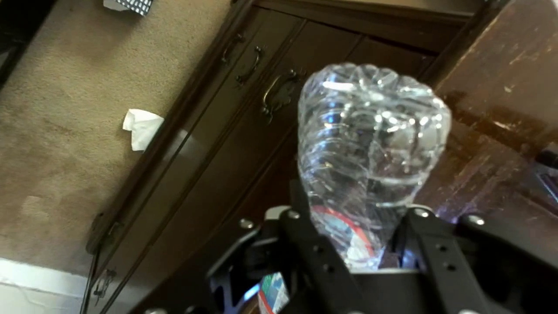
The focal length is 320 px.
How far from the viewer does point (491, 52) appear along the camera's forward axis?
0.218 meters

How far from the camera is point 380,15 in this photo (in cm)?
34.3

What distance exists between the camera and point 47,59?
803mm

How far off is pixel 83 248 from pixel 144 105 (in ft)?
1.799

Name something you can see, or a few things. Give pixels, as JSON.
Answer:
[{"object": "bottle", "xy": [370, 131]}]

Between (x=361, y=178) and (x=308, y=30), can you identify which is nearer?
(x=361, y=178)

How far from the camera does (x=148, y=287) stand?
1.645 ft

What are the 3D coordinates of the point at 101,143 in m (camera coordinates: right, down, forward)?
(-0.527, -0.046, 0.938)

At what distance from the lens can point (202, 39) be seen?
35.83 inches

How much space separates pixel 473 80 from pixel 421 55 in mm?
55

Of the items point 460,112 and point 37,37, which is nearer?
point 460,112

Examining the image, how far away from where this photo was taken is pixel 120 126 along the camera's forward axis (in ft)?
3.066

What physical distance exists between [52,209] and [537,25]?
1.188 m

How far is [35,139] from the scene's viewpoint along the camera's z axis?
87.8 centimetres

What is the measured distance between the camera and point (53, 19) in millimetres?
770

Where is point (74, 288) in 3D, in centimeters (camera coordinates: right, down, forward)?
(-70.9, 44.7, 110.0)

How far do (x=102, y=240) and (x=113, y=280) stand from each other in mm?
291
